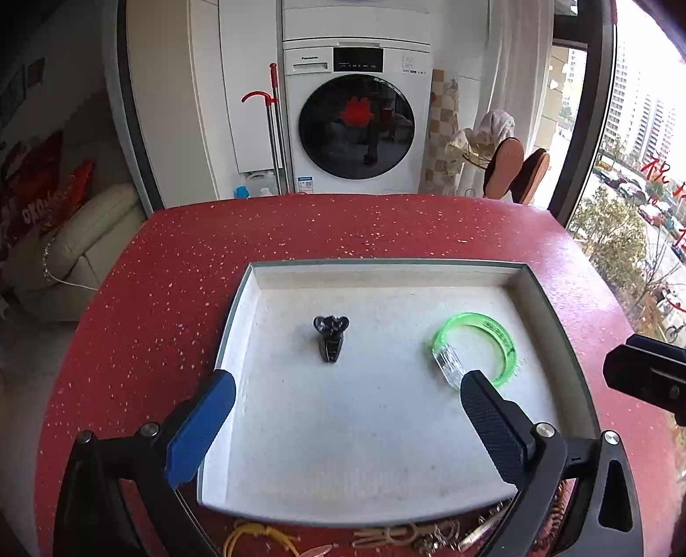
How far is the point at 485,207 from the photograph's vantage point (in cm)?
40.5

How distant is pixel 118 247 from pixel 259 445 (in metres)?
1.063

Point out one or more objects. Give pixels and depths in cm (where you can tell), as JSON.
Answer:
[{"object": "small black hair clip", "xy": [330, 338], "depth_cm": 21.4}, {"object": "washing machine", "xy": [356, 124], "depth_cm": 102.6}, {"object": "green bangle", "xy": [477, 345]}, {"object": "red speckled table", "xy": [177, 274], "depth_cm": 29.7}, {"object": "white tray", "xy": [239, 310], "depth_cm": 21.9}, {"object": "yellow band", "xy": [252, 536]}]

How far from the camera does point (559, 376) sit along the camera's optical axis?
17.9 centimetres

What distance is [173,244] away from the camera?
34.3cm

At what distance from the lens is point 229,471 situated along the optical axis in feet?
0.476

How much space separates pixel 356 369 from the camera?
20.7cm

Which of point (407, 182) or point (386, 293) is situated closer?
point (386, 293)

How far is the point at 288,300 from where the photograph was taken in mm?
260

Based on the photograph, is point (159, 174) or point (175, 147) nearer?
point (175, 147)

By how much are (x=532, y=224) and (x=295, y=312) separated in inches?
15.99

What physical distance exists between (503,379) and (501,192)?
0.830 meters

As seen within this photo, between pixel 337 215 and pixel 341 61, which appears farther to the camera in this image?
pixel 341 61

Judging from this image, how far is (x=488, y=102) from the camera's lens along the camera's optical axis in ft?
2.870

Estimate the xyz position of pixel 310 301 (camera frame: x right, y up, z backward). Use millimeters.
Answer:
(-31, -22, -258)

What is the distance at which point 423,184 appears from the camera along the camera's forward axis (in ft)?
4.265

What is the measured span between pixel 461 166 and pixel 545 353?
0.938m

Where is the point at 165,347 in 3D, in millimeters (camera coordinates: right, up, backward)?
(-177, -65, -223)
